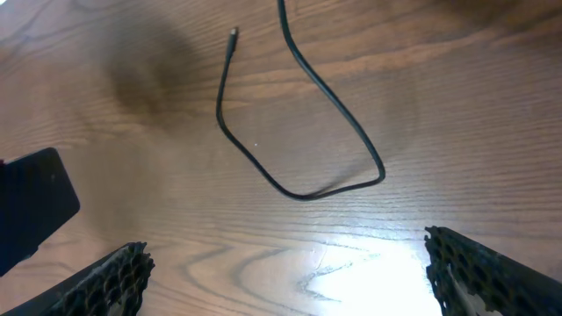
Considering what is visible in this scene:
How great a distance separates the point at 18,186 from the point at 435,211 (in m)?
0.369

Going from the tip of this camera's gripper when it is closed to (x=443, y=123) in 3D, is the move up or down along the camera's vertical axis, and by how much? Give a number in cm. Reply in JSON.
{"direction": "up", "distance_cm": 6.5}

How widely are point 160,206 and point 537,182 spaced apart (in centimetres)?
44.5

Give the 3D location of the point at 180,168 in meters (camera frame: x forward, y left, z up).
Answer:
(0.410, 0.141, -0.018)

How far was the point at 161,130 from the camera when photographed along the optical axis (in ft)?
1.385

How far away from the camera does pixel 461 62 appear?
247mm

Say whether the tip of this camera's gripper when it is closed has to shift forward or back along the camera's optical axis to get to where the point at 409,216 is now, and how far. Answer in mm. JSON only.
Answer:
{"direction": "forward", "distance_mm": 180}

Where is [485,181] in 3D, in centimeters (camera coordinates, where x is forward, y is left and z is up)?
(24.5, -17.9, -2.1)

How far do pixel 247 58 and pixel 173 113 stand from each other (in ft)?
0.464

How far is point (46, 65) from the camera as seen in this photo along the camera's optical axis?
55.9 centimetres

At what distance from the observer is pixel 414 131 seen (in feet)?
0.879

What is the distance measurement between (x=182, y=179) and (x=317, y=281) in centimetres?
22.9

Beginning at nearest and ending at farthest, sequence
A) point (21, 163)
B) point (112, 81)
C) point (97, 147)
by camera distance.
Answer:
point (21, 163) < point (112, 81) < point (97, 147)

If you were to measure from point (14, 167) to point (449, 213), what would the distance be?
38.3 centimetres

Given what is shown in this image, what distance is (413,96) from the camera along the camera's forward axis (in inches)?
10.48

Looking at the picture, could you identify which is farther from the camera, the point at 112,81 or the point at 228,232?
the point at 112,81

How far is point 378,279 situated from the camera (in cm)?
29.3

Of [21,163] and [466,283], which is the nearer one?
[466,283]

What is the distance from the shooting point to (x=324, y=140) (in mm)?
308

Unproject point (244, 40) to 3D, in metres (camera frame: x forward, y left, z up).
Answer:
(0.346, 0.041, 0.141)

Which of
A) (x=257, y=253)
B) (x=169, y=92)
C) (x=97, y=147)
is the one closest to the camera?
(x=257, y=253)

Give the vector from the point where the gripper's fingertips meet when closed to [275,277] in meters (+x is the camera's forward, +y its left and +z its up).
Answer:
(0.255, 0.004, -0.114)

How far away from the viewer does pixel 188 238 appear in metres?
0.412

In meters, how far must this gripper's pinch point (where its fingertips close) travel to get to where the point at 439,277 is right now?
0.049

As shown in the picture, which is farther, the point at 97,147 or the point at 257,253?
the point at 97,147

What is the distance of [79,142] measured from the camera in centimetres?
52.2

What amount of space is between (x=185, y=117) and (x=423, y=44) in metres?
0.300
